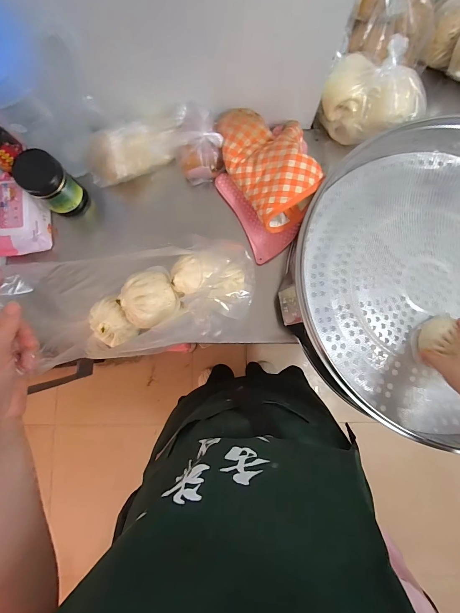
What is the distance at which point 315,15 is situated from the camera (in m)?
0.510

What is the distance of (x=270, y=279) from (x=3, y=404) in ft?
1.414

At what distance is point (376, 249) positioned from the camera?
540 mm

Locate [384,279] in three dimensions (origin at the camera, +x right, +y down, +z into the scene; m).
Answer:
(0.281, -0.050, 0.538)

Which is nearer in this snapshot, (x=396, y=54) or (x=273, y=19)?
(x=396, y=54)

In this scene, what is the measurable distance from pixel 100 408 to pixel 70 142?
1087 millimetres

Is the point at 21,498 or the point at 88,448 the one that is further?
the point at 88,448

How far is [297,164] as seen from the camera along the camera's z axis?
1.501 feet

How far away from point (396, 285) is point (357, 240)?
0.108 meters

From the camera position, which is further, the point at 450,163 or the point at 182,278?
the point at 450,163

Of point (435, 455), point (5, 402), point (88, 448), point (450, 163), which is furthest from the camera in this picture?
point (88, 448)

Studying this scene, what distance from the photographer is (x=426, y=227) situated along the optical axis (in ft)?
1.782

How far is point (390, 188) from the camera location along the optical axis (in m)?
0.552

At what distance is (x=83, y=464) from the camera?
124.8 centimetres

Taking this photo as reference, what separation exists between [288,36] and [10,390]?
0.706 metres

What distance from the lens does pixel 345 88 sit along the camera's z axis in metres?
0.499

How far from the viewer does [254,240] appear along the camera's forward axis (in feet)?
1.757

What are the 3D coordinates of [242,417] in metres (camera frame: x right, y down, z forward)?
(0.018, 0.159, 0.420)

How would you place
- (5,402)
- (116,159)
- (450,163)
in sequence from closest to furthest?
(5,402)
(116,159)
(450,163)

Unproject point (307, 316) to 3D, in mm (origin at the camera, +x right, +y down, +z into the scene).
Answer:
(114, 14, 435)

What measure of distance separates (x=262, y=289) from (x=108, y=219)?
0.362 m

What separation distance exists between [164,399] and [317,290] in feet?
3.260

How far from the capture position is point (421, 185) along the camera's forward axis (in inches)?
21.73
